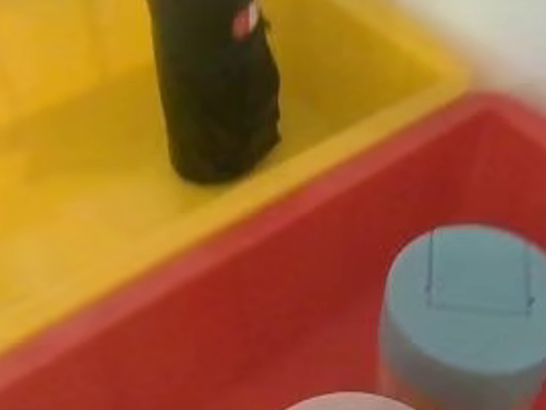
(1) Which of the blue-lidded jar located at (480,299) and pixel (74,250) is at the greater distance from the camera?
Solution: pixel (74,250)
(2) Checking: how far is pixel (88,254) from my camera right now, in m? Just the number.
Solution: 0.329
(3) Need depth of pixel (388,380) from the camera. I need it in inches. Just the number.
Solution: 8.6
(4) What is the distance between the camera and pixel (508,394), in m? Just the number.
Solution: 0.199
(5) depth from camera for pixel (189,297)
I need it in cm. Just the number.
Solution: 23.6
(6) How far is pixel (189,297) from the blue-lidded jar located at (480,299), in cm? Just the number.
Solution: 8.4
